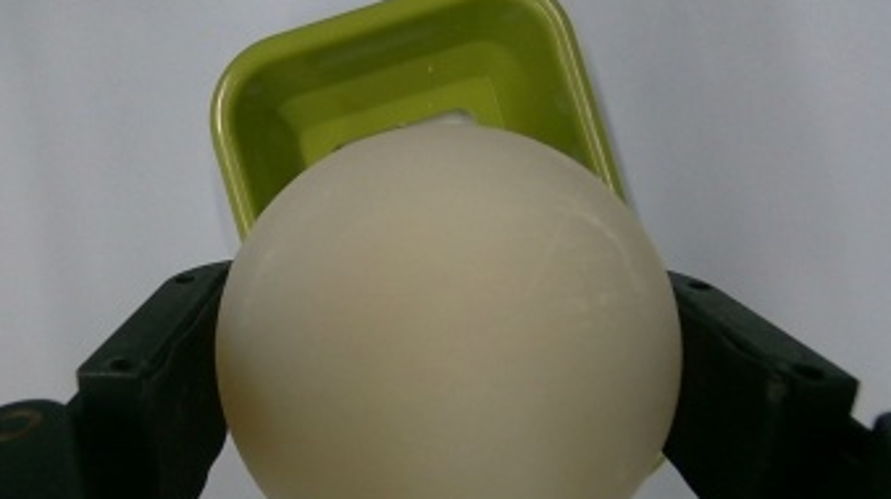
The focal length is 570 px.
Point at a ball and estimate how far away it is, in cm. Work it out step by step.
Location: (450, 345)
Edge pixels: (216, 341), (679, 350)
Apparent size = √((679 − 216)² + (350 − 341)²) = 463 px
True size ≈ 6.3 cm
Depth = focal length × true size ÷ apparent size = 570 × 6.3 ÷ 463 = 7.8 cm
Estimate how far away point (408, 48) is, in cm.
15.1
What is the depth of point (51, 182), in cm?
18.6
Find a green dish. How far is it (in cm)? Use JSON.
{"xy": [458, 51], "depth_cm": 15.7}
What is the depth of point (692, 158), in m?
0.169
